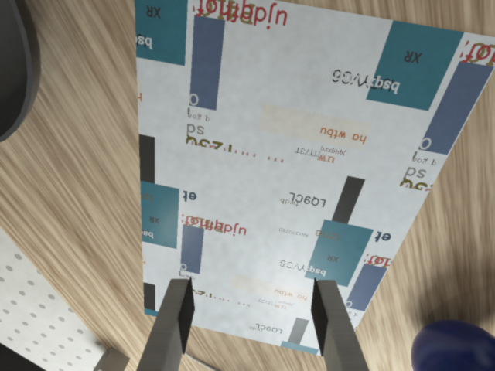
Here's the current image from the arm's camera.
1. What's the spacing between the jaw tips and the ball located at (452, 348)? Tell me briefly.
About 17.1 centimeters straight-line.
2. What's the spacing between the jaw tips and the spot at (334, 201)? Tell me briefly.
About 10.0 centimeters straight-line.
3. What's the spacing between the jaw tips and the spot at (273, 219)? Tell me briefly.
About 8.8 centimeters straight-line.
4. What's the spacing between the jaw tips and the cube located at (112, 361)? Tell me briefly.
About 29.0 centimeters straight-line.
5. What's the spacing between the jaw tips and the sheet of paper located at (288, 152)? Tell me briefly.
About 9.8 centimeters straight-line.
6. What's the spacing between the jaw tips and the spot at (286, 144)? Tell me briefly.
About 10.1 centimeters straight-line.
